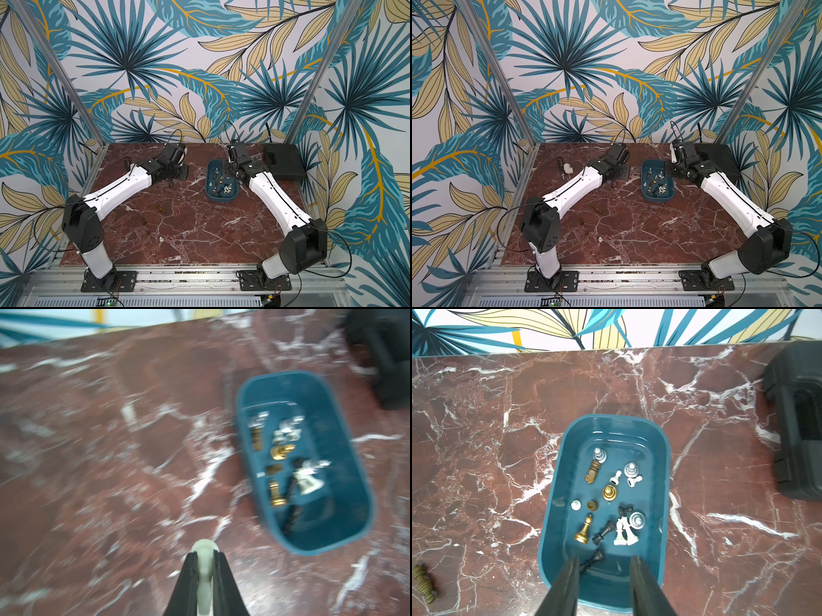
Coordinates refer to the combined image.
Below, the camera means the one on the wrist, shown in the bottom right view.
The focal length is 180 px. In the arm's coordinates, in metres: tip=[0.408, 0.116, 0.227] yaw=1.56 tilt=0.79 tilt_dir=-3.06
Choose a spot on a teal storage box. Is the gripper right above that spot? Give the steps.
Teal storage box: pixel (551, 529)
Spot straight below the gripper: (615, 542)
Error right in the picture ~ -0.092 m
Error up in the picture ~ 0.017 m
Picture right, in the arm's axes = (cos(yaw), sin(yaw)) = (cos(1.56), sin(1.56)) = (0.011, 1.000)
Picture up, in the arm's axes = (-sin(yaw), cos(yaw)) = (-1.000, 0.011)
Move = error right * picture right + error up * picture up = -0.092 * (0.011, 1.000) + 0.017 * (-1.000, 0.011) = (-0.018, -0.092) m
Goal = tip + move = (0.408, 0.116) + (-0.018, -0.092) = (0.390, 0.024) m
Length of the move = sqrt((-0.018)**2 + (-0.092)**2) = 0.094 m
Lined up (within 0.02 m)? 0.094 >= 0.02, so no
